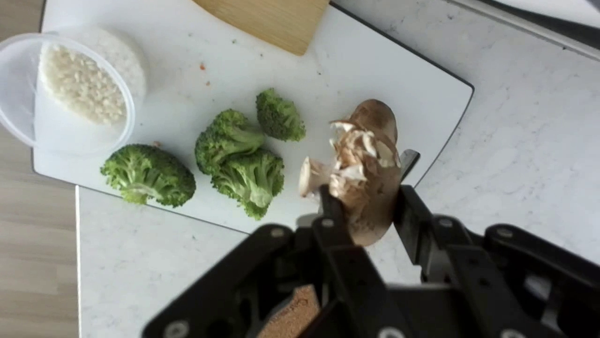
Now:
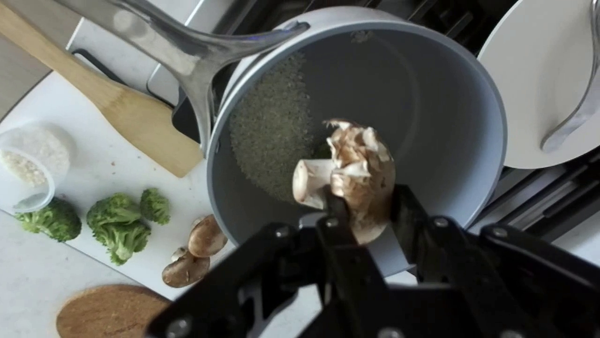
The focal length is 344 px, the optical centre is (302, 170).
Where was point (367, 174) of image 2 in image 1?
moved
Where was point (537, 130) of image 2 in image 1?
out of view
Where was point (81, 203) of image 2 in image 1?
[183, 150]
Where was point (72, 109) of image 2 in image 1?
out of view
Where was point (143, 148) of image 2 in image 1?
[235, 17]
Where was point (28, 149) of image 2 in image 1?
[82, 66]
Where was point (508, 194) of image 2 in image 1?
out of view
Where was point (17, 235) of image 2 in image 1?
[128, 222]
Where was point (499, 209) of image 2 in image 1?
out of view
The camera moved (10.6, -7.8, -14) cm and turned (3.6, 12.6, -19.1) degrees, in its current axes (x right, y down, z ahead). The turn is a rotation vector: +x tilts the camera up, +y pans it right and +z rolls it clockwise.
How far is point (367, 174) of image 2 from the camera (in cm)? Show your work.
In image 1: it moved, so can't triangulate
Depth ≈ 14.1 cm
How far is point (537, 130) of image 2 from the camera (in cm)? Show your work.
In image 1: out of view, so can't triangulate
Depth ≈ 36.1 cm
